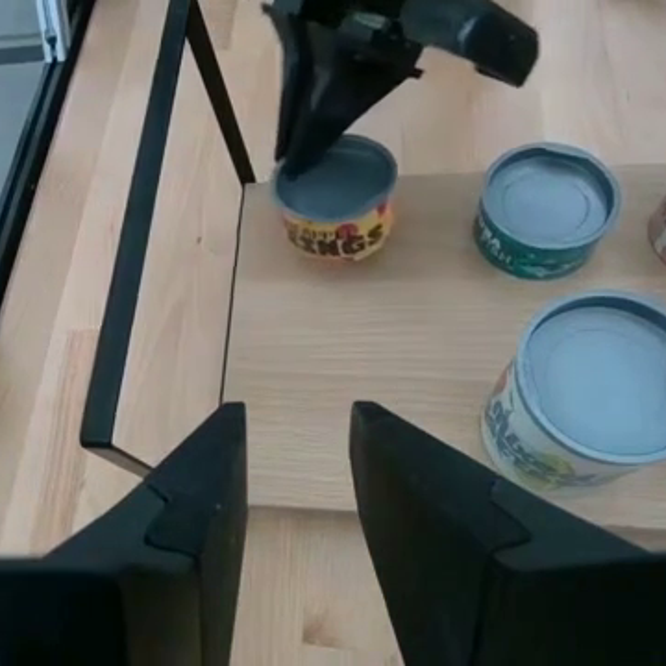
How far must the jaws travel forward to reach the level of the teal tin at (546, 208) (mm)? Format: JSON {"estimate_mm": 215}
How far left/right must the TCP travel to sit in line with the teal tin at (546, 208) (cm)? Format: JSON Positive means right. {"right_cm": 14.1}
